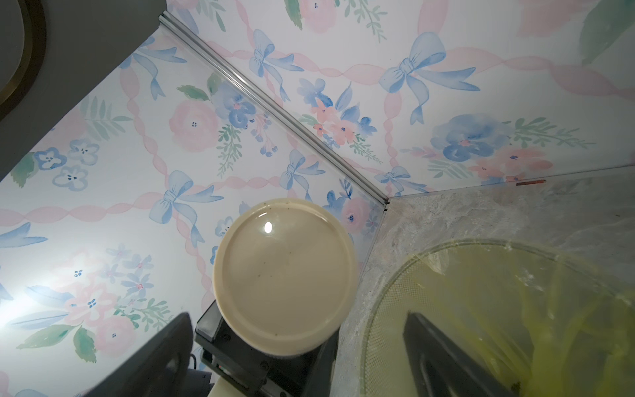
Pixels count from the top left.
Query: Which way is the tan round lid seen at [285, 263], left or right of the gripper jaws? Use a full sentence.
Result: To center on the tan round lid seen at [285, 263], the arm must translate left.
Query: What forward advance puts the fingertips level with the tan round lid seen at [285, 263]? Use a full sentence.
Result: The forward offset of the tan round lid seen at [285, 263] from the gripper's fingertips along the tool axis is 30 mm.
